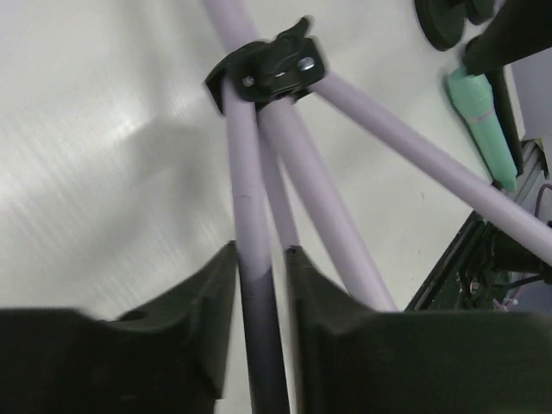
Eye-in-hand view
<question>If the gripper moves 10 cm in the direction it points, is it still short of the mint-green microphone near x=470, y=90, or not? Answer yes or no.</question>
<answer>yes</answer>
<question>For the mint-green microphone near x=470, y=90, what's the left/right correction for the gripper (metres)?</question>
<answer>right 0.251 m</answer>
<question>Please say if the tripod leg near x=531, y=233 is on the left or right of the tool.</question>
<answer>right</answer>
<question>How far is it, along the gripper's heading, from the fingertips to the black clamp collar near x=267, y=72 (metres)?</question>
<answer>0.058 m</answer>
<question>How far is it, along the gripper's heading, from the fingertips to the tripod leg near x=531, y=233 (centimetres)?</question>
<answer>0.9 cm</answer>
